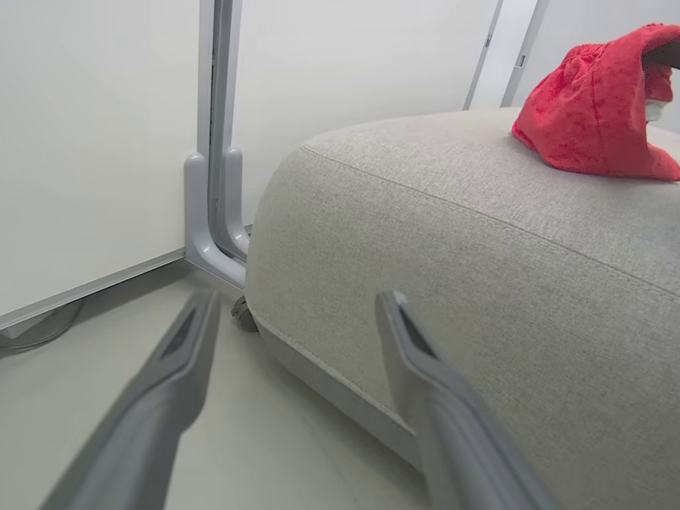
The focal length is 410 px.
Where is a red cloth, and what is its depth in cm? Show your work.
Location: (580, 123)
Edge pixels: (598, 173), (600, 44)
Span in pixels = √((600 - 598)² + (173 - 44)²) = 129 px
True span ≈ 10.7 cm
Distance = focal length × true span / span in pixels = 410 × 10.7 / 129 = 34.0 cm
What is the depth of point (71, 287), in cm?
57.3
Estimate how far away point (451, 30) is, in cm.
110.4
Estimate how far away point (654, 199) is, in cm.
32.9
